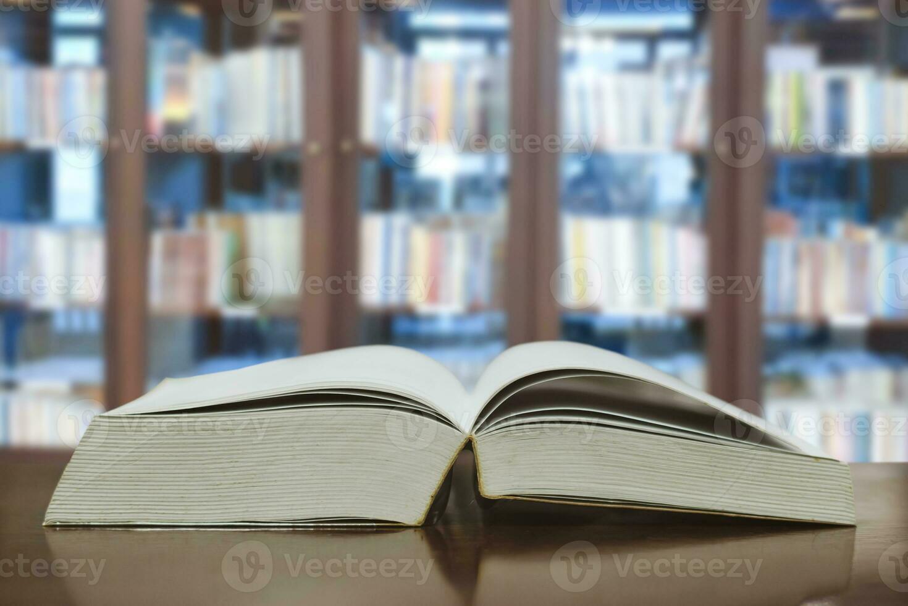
[INFO] camera range to the open book at column 415, row 446 (inches): 17.2
[INFO] the open book at column 415, row 446 to point column 205, row 430 straight line (inches): 3.4
[INFO] estimated depth of point column 205, row 430 (inches): 17.4
